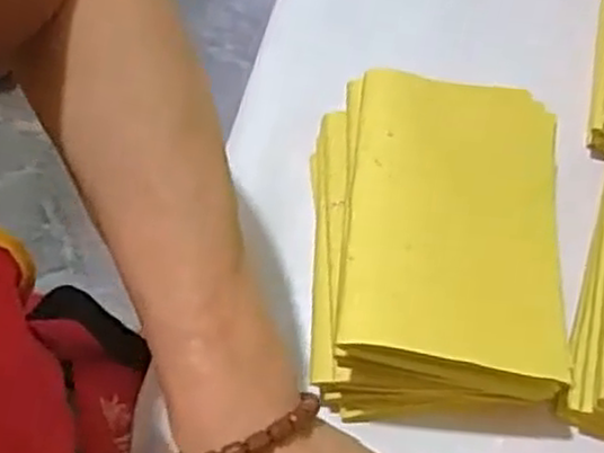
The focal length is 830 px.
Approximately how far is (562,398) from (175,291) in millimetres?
237

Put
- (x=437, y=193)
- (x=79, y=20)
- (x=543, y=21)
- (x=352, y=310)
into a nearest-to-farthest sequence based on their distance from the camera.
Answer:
(x=79, y=20) → (x=352, y=310) → (x=437, y=193) → (x=543, y=21)

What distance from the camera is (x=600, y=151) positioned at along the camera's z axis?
502 mm

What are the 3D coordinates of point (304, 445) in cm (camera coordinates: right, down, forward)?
(0.1, 8.2, 30.8)

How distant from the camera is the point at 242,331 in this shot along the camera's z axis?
0.303 m

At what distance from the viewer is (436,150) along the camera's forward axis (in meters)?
0.427

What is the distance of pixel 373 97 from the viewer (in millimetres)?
440

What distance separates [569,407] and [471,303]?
0.305ft

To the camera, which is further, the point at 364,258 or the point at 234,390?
the point at 364,258

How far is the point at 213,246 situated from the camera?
0.301 m

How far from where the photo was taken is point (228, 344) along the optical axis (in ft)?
0.987

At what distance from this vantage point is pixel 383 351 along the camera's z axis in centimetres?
37.3

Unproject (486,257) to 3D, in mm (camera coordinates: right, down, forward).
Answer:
(89, 15, 397)

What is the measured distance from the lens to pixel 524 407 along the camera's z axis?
1.437ft

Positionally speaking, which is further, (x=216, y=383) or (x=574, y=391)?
(x=574, y=391)

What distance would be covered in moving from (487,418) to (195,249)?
0.219m

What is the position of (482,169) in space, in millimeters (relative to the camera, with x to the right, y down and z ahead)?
(93, -29, 424)

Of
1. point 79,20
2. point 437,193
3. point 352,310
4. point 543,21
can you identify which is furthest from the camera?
point 543,21

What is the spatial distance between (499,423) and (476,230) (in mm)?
111

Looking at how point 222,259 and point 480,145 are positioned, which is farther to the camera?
point 480,145

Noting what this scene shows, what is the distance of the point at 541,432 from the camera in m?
0.440

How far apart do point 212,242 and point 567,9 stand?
1.331ft

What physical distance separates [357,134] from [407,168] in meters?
0.034
